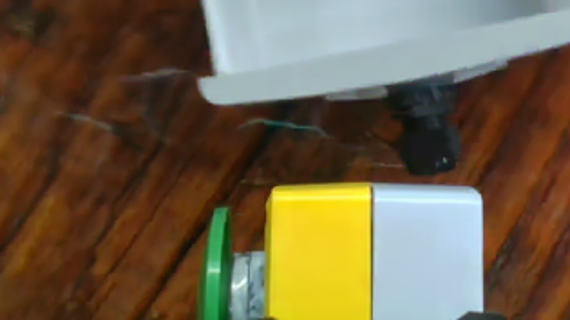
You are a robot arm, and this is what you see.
<question>Give the 3D distance separating the spot at pixel (20, 185) and the spot at pixel (178, 2). (in cm)</question>
<answer>About 11.6 centimetres, straight-line.</answer>
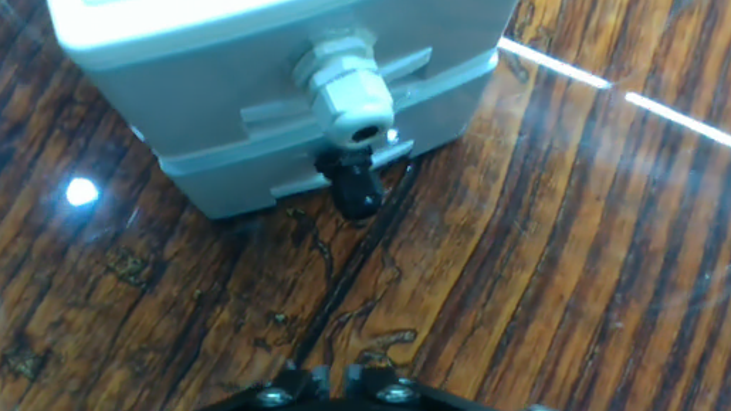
<question>Give the 3D distance separating the spot at pixel (381, 55) and the spot at pixel (291, 284). (in cm)</question>
<answer>About 16.3 centimetres, straight-line.</answer>
